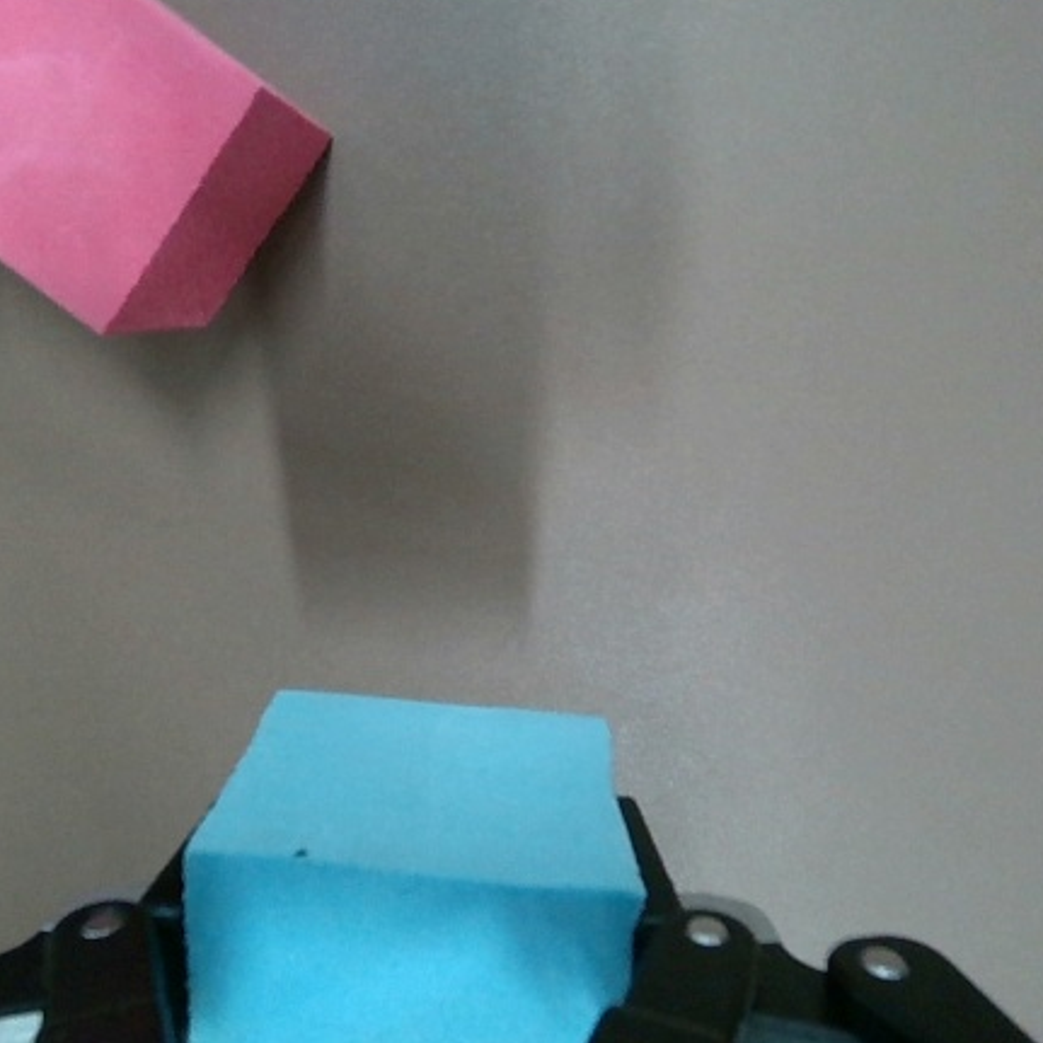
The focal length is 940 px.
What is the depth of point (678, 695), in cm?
26.5
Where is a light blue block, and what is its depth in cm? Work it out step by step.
Location: (412, 882)
Edge pixels: (187, 889), (642, 889)
Apparent span = 642 − 187 = 455 px
Actual span ≈ 5.8 cm
Depth = focal length × actual span / apparent span = 940 × 5.8 / 455 = 12.0 cm
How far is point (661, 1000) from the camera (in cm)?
9.6
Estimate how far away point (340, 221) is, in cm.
23.9
